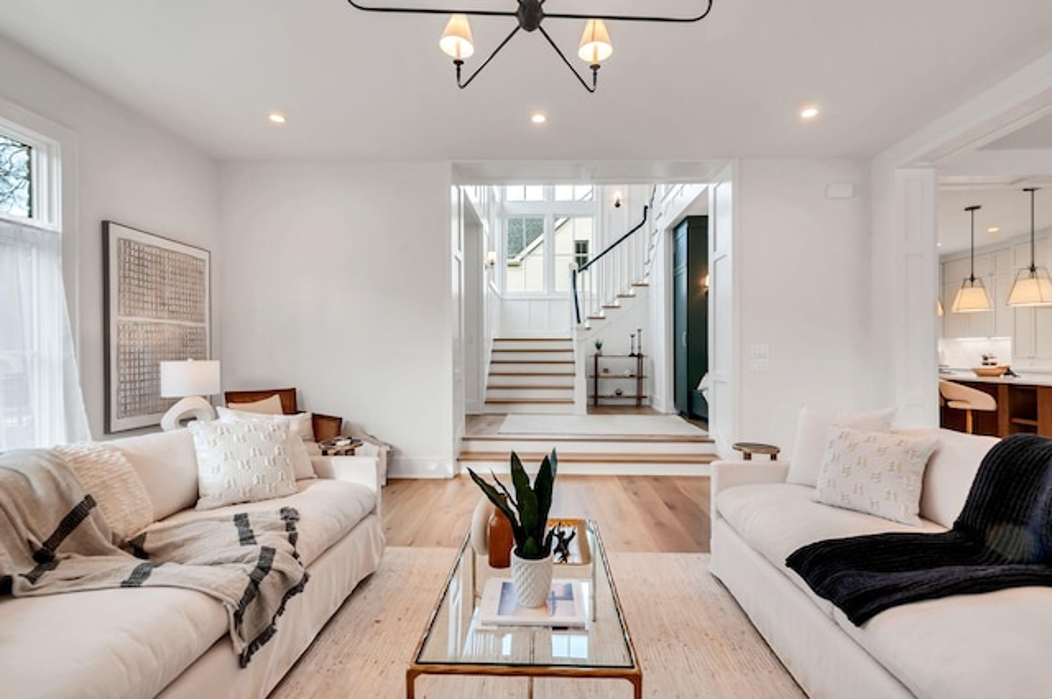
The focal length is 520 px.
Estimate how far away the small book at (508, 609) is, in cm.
156.8
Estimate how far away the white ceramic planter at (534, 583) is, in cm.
157.4
